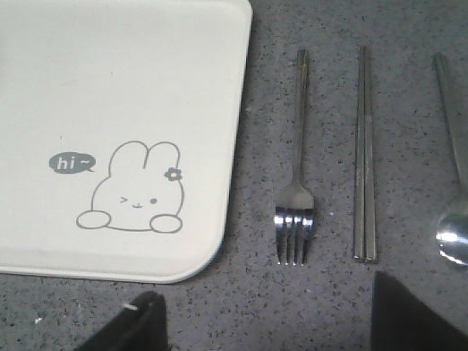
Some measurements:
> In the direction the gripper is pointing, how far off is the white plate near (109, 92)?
That'd be 24.5 cm.
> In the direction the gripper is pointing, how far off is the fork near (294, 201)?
That'd be 17.0 cm.
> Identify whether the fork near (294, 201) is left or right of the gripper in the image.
Right.
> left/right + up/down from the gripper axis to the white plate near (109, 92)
It's 12.2 cm to the left and 2.8 cm up.
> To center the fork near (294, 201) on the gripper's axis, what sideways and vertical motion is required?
The alignment correction needed for the fork near (294, 201) in the gripper's own frame is 1.6 cm to the right and 3.1 cm down.
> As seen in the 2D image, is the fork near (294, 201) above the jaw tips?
Yes.
